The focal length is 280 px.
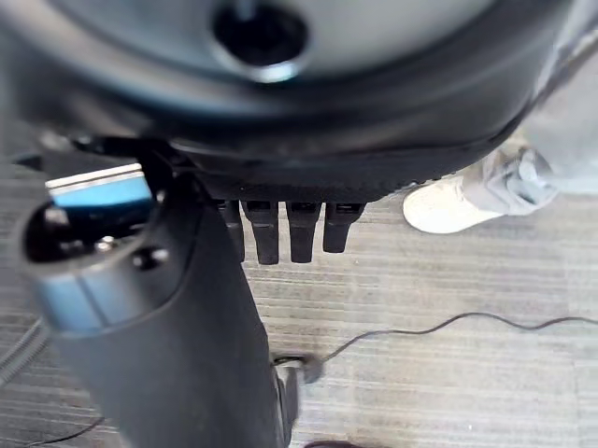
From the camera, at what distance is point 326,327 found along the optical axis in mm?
620

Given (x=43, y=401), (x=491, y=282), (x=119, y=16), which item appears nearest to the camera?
(x=119, y=16)

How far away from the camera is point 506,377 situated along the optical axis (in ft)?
1.84

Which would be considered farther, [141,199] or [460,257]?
[460,257]

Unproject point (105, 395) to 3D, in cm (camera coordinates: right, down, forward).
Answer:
(-4.3, 3.6, 6.2)

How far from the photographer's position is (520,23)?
4.9 centimetres

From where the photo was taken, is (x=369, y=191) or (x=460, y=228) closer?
(x=369, y=191)

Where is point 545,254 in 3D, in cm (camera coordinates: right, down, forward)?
(51.2, 4.3, 58.3)

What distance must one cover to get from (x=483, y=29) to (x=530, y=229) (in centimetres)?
71.1

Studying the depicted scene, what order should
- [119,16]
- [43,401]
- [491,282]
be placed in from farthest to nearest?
[43,401] > [491,282] > [119,16]

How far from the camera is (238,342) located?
3.01 inches

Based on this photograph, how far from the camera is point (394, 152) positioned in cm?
6.0

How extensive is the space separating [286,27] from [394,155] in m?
0.03

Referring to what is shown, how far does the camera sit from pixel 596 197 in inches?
23.00

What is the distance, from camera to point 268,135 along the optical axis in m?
0.06

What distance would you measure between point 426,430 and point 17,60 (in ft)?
2.44

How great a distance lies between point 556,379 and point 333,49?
0.78 m

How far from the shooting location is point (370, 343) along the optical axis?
0.60 metres

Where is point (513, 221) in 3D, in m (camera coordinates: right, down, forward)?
(0.457, -0.025, 0.599)

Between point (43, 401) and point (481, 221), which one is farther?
point (43, 401)

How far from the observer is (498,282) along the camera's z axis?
1.925ft

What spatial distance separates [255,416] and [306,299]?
0.55m

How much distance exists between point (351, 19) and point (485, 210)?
2.028 feet
